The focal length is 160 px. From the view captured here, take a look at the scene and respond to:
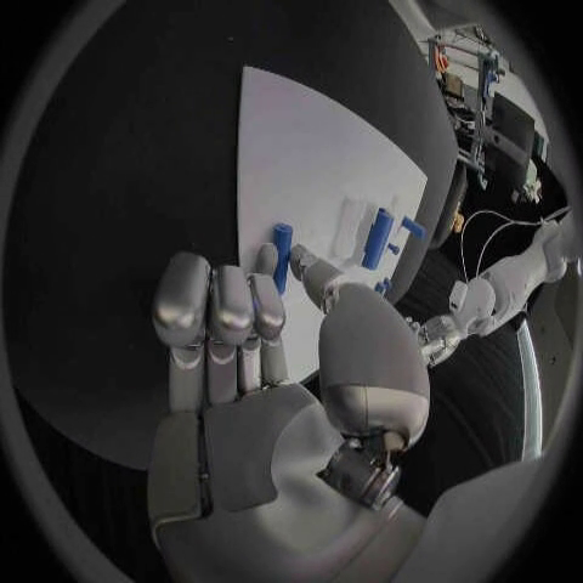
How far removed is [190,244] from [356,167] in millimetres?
154

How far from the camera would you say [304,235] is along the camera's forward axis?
0.143 meters

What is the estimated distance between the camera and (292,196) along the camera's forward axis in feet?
0.385

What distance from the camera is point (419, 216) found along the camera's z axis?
0.301 m

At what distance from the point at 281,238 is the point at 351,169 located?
9.0 cm

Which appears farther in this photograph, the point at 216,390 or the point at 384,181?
the point at 384,181

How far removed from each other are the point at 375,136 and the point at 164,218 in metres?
0.193

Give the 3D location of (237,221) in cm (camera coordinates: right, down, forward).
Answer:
(-3.4, -3.8, 10.7)

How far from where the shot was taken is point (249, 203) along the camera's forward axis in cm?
10.3

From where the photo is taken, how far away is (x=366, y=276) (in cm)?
25.4

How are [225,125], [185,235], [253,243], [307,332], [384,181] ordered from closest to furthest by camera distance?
[225,125] < [185,235] < [253,243] < [384,181] < [307,332]

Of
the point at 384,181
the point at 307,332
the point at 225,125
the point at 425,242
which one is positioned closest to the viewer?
the point at 225,125

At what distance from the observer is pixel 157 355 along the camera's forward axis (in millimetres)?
119

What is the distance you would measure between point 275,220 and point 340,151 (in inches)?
2.97

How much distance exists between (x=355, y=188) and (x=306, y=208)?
62 millimetres

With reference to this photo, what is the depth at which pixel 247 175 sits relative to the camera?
92mm

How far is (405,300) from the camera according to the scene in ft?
3.807

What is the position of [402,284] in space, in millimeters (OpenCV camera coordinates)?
(432, -16, 518)

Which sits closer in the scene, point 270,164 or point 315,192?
point 270,164

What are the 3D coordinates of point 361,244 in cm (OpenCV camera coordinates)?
(9.9, -4.8, 20.0)

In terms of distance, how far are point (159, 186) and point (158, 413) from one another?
0.733ft

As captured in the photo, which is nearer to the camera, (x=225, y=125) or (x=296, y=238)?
(x=225, y=125)

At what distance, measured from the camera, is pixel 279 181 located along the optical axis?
106 millimetres
